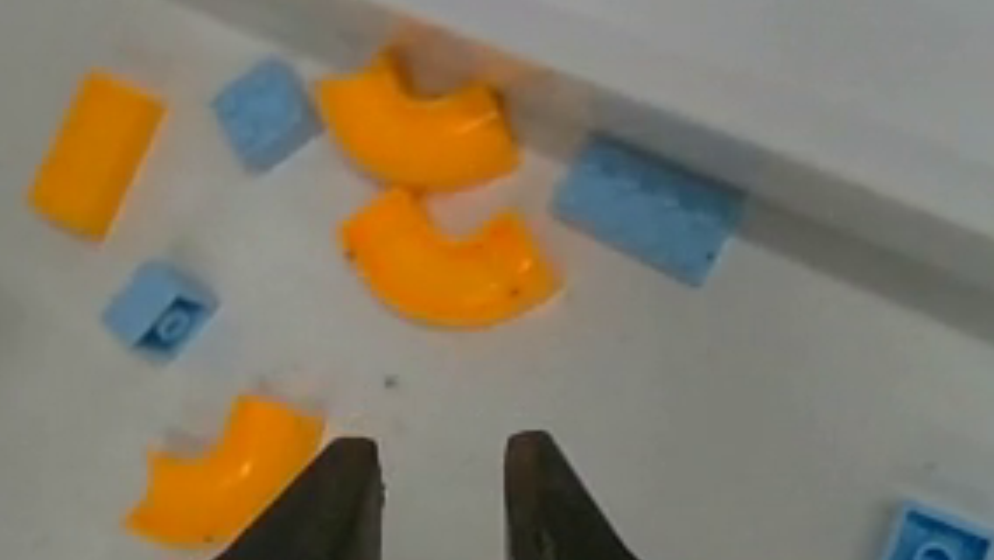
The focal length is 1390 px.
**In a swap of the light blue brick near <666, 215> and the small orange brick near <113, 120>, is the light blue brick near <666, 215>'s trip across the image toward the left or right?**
left

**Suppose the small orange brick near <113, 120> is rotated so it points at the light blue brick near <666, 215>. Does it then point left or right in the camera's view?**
right

